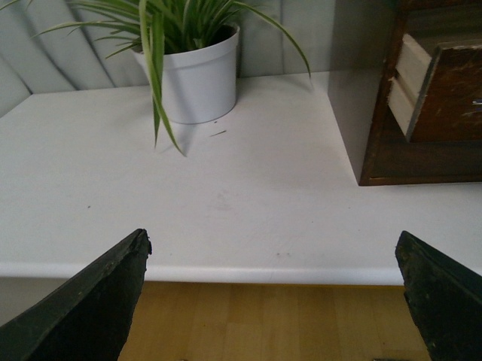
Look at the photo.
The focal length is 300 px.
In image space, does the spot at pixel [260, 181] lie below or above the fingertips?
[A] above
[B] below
[A] above
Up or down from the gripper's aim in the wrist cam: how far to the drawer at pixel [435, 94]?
up: 0.6 inches
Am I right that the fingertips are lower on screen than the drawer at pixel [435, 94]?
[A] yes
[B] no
[A] yes
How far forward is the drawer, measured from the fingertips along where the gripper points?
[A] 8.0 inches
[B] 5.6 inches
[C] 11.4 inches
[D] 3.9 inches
[B] 5.6 inches
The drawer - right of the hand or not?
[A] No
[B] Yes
[B] Yes
